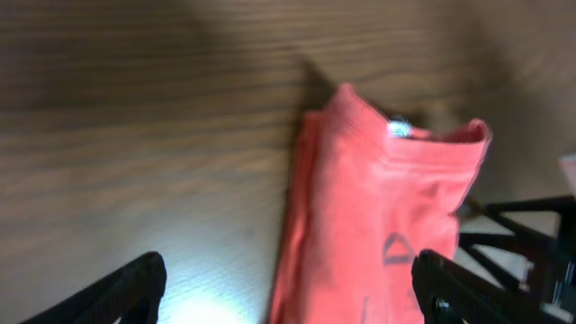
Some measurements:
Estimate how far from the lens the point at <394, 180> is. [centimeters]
Approximately 24.6 cm.
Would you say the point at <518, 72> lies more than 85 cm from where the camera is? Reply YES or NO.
NO
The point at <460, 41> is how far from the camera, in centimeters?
31.0 cm or so.
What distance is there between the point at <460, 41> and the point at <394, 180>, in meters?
I'd say 0.184 m.
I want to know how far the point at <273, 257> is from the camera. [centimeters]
The depth is 21.3 cm.
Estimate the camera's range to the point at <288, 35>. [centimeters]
Maybe 22.0 cm.
